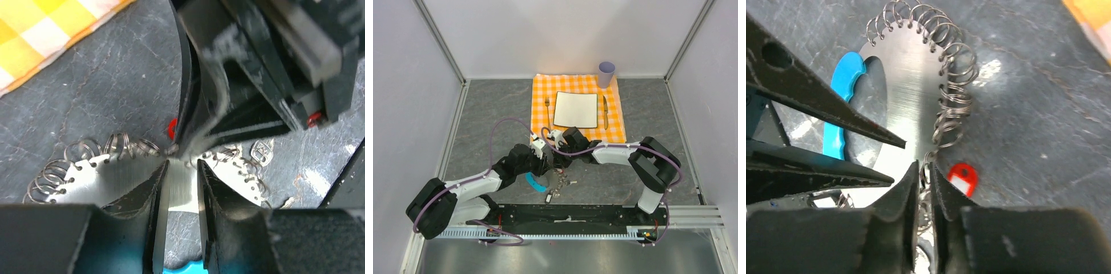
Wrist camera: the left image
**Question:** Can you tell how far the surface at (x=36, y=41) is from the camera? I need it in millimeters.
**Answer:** 165 mm

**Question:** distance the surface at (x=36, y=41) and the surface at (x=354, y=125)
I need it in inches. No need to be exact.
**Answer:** 13 in

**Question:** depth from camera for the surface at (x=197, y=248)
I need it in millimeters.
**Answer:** 192 mm

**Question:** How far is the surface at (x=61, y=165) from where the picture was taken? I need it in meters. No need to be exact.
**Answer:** 0.17 m

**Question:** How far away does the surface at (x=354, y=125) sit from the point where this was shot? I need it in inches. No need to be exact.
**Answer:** 10 in

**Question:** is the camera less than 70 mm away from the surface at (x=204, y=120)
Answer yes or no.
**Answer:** No

